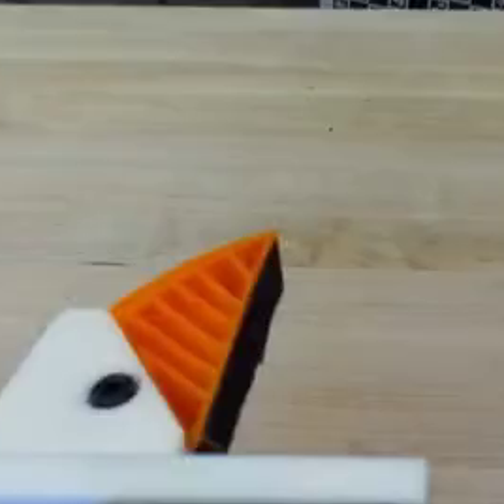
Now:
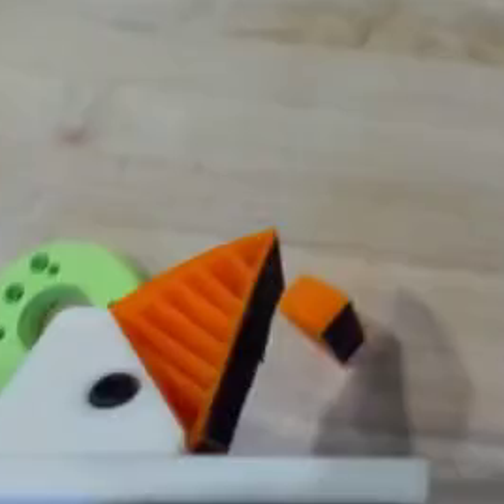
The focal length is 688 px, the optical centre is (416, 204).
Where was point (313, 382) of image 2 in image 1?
out of view
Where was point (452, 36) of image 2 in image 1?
[393, 247]
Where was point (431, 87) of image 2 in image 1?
[378, 293]
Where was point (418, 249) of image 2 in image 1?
[377, 443]
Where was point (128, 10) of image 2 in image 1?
[104, 249]
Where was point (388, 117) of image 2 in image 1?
[342, 323]
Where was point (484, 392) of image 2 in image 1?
out of view
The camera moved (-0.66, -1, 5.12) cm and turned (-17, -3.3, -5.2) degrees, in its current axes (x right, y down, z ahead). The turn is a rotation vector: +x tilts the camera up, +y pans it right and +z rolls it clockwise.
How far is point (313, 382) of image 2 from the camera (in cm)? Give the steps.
Match in image 1: out of view, so can't triangulate
Estimated depth ≈ 35.5 cm
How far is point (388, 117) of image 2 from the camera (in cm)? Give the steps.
Match in image 1: (342, 323)
Lens distortion: small
Without the rotation = (342, 323) rotated by (17, 3.3, 5.2) degrees = (381, 112)
Shift in x = 381 - 388 = -7 px, too small to triangulate
Estimated depth ≈ 41.5 cm
